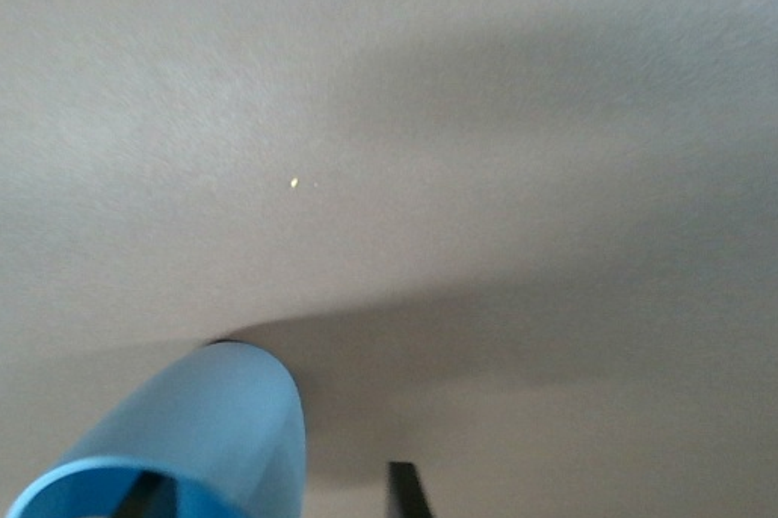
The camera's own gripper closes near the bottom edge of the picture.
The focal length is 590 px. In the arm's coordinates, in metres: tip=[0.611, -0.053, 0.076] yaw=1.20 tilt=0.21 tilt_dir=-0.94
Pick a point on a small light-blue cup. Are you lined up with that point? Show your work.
Small light-blue cup: at (213, 423)
Going straight down, the gripper lands at: (280, 511)
Error right in the image ≈ -0.019 m
Error up in the image ≈ 0.026 m
Image right, in the arm's axes = (cos(yaw), sin(yaw)) = (cos(1.20), sin(1.20)) = (0.362, 0.932)
Image up, in the arm's axes = (-sin(yaw), cos(yaw)) = (-0.932, 0.362)
Move = error right * image right + error up * image up = -0.019 * (0.362, 0.932) + 0.026 * (-0.932, 0.362) = (-0.031, -0.008) m
New position = tip + move = (0.611, -0.053) + (-0.031, -0.008) = (0.580, -0.061) m
Length of the move = sqrt((-0.031)^2 + (-0.008)^2) = 0.032 m
Lined up (within 0.02 m)? 0.032 >= 0.02, so no
